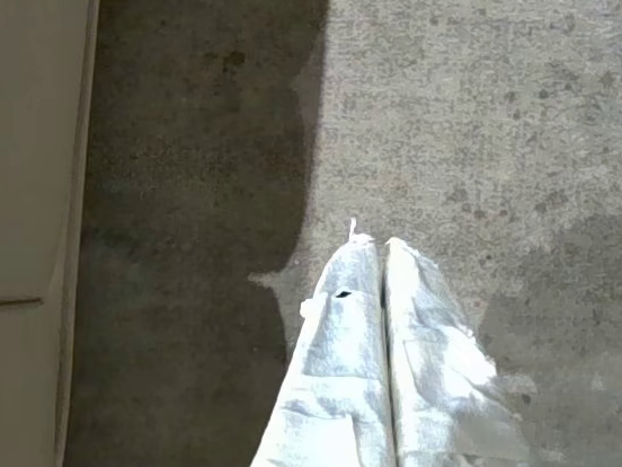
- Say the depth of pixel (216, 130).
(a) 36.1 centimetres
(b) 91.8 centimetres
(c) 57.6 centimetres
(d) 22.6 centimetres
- (c)
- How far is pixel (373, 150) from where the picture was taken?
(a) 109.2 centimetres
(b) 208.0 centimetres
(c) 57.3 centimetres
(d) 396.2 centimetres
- (c)
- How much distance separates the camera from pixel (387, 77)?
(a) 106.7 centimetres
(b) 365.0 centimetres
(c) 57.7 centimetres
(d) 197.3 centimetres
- (c)
